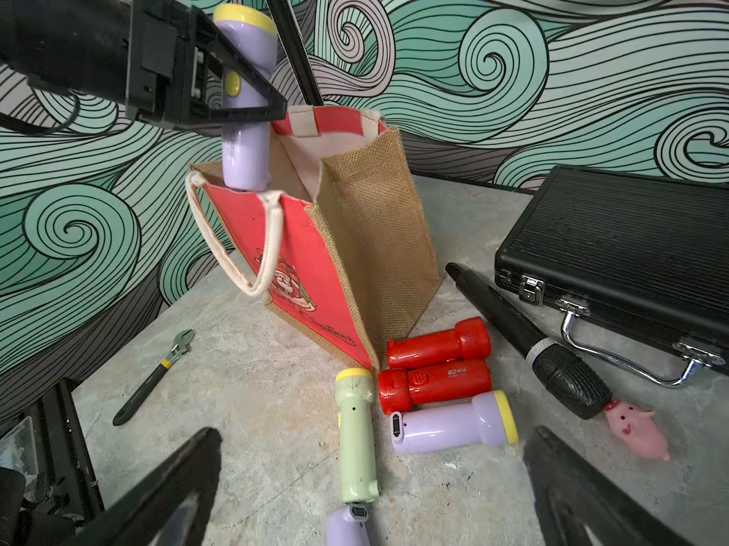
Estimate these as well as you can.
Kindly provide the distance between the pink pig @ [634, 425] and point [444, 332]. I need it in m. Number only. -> 0.184
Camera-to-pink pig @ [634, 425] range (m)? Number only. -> 0.269
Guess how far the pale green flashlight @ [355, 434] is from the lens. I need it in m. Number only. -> 0.333
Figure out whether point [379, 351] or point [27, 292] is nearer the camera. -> point [379, 351]
